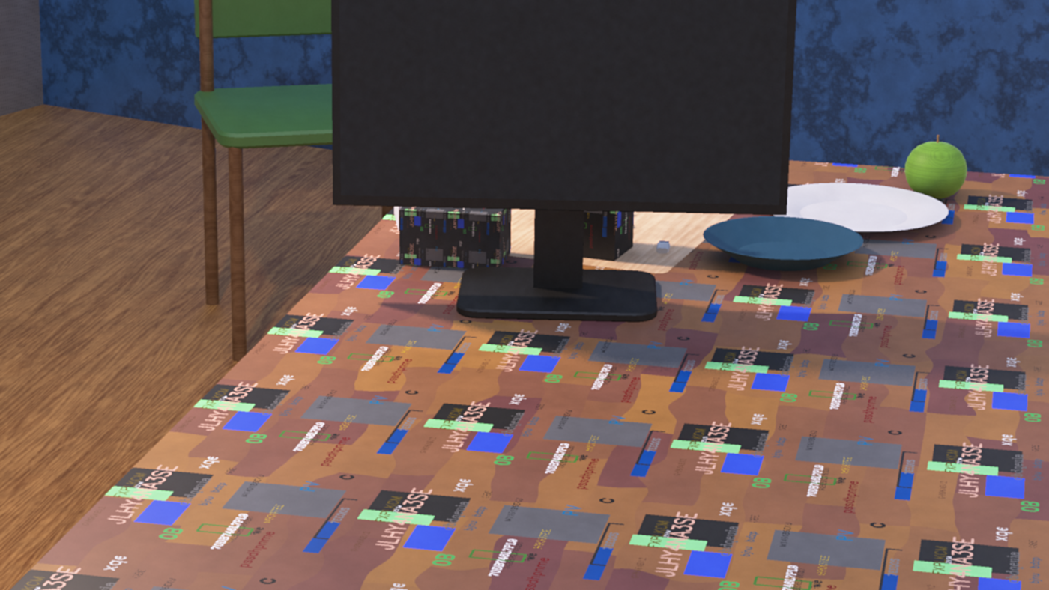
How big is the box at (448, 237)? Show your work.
True span ≈ 12.9 cm
Edges: (399, 236), (510, 239)
Span in pixels = √((510 − 399)² + (239 − 236)²) = 111 px
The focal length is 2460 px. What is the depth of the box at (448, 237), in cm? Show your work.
Distance from the camera = focal length × true span ÷ span in pixels = 2460 × 12.9 ÷ 111 = 285.9 cm
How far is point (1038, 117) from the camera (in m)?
5.52
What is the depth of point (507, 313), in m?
2.67
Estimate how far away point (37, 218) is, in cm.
583.9
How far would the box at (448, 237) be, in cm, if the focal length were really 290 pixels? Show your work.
Distance from the camera = focal length × true span ÷ span in pixels = 290 × 12.9 ÷ 111 = 33.7 cm
